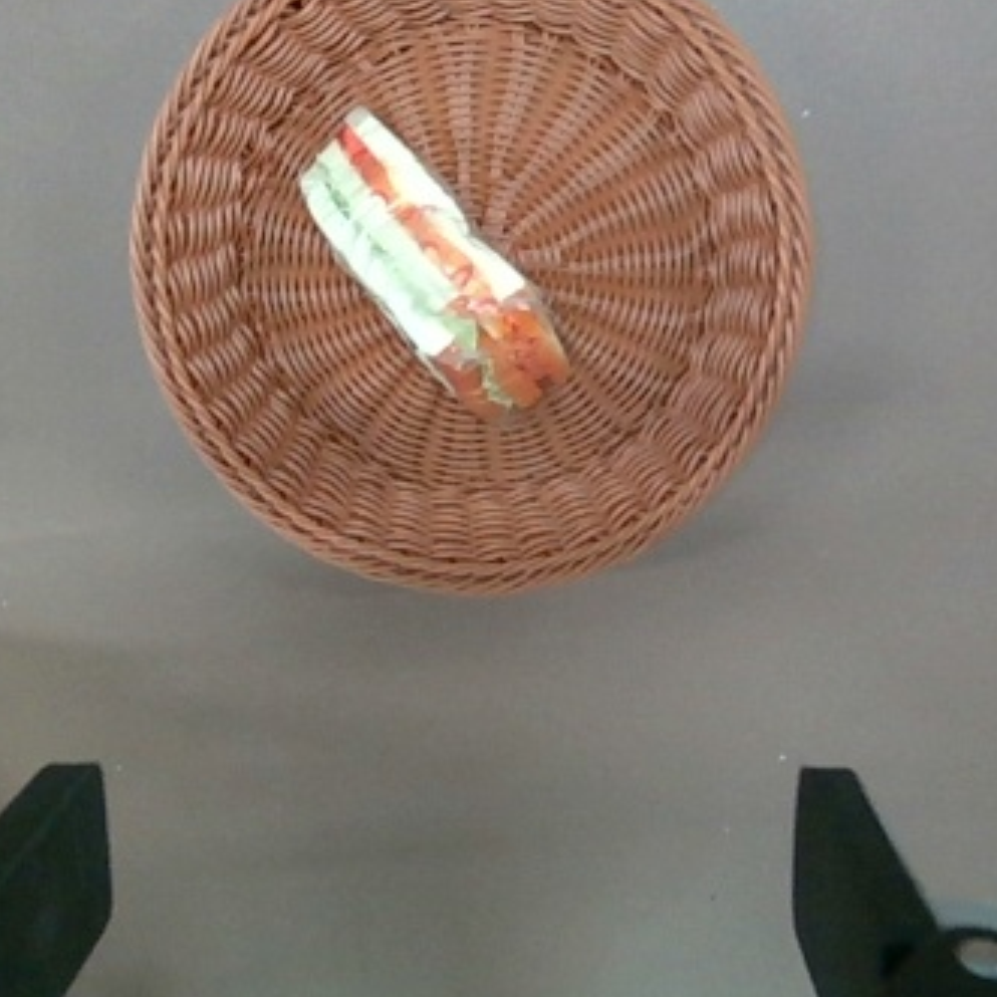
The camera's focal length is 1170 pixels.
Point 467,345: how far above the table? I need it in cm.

~5.9 cm

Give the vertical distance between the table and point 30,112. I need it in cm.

~0.0 cm

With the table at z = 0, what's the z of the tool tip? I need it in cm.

~41.1 cm

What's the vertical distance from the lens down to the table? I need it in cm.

~56.0 cm

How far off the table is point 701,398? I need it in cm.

~2.3 cm

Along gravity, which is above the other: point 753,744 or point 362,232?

point 362,232

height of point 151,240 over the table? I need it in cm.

~5.3 cm

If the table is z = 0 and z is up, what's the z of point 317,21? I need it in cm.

~3.1 cm

